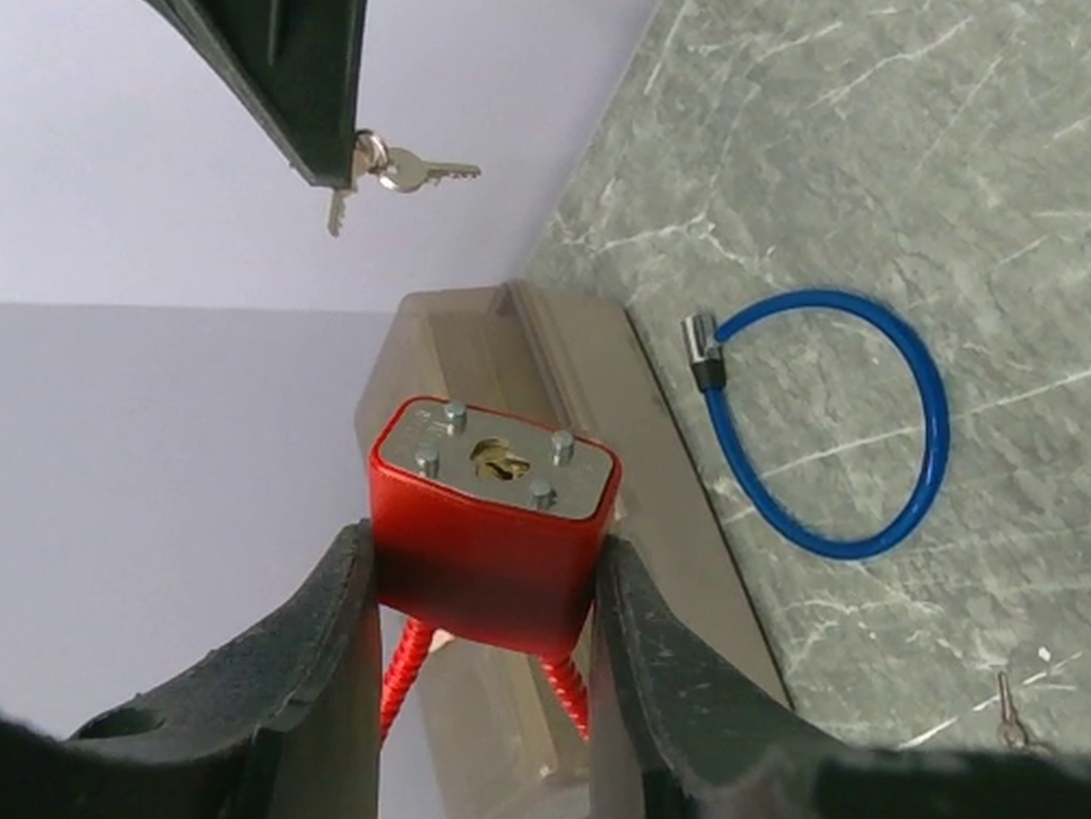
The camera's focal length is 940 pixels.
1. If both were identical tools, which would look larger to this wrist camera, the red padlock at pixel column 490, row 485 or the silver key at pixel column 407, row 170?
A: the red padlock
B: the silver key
A
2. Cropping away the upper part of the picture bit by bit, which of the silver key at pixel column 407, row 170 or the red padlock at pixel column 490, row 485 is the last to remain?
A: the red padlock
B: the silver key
A
